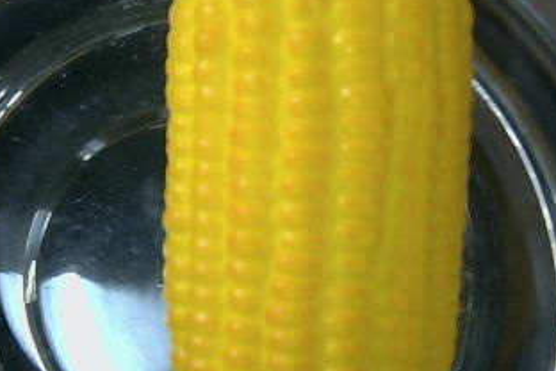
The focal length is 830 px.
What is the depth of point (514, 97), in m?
0.215
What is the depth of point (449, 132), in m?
0.131
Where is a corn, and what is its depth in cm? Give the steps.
Location: (318, 68)
Edge pixels: (166, 236), (460, 243)
Size in the image = sqrt((460 - 166)**2 + (243 - 236)**2) = 294 px
Real size ~ 4.8 cm
Distance = focal length * real size / size in the image = 830 * 4.8 / 294 = 13.6 cm
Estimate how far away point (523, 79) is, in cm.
21.1
